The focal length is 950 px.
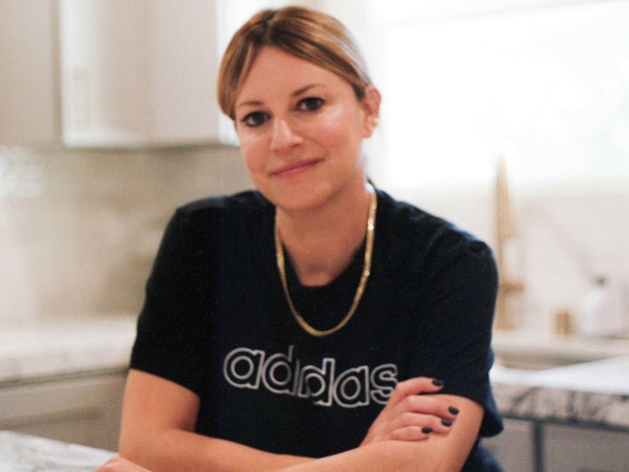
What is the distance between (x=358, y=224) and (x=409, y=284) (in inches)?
5.4

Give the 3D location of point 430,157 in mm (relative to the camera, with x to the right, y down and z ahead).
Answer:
(409, -279, 3361)

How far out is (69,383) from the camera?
8.78 feet

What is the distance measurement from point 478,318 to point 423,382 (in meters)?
0.13

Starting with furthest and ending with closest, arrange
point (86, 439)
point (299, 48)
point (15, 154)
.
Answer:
point (15, 154), point (86, 439), point (299, 48)

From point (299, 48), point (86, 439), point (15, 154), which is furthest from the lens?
point (15, 154)

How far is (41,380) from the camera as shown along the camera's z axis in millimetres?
2612

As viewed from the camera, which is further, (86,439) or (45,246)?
(45,246)

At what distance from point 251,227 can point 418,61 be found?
2.00 metres

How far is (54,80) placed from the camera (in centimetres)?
306

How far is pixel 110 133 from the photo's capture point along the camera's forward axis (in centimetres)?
320

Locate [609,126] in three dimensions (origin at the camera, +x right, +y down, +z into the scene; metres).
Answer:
(0.89, -0.33, 2.88)

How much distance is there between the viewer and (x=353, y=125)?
142cm

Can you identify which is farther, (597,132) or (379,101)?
(597,132)

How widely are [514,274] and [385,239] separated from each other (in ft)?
5.26

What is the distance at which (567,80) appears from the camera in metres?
2.97

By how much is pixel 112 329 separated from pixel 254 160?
1847mm

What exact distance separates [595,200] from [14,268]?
1.93 metres

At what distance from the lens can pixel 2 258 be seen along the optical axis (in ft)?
10.6

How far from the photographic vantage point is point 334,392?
1362 mm

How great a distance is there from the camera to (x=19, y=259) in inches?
129

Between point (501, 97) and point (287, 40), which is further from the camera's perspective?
point (501, 97)

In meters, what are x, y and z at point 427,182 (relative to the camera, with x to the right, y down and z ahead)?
(0.40, -0.19, 3.35)
